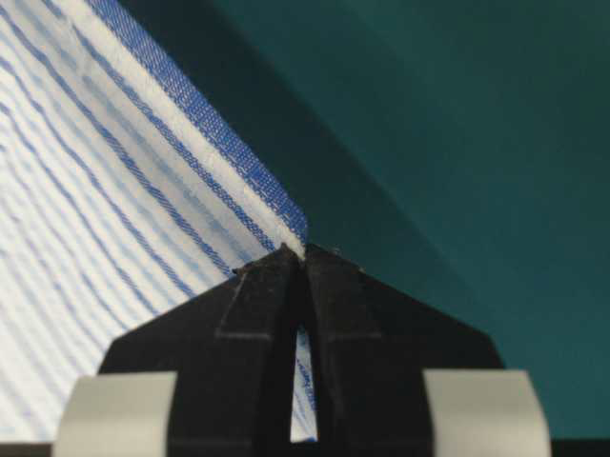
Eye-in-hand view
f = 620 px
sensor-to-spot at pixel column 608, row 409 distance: 0.22 m
